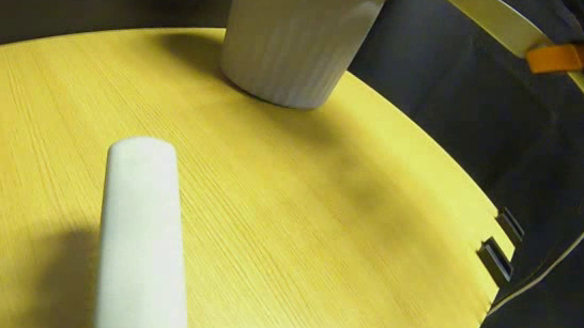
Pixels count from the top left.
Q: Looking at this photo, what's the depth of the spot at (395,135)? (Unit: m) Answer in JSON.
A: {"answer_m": 0.558}
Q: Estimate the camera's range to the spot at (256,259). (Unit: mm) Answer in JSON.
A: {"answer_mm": 243}
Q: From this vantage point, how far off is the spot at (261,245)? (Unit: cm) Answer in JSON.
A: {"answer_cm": 25.6}
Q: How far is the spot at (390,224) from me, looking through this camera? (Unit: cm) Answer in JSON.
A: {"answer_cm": 36.2}
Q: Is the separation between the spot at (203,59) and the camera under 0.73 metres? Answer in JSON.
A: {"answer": true}
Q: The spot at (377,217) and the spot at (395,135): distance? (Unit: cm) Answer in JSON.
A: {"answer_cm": 24.6}
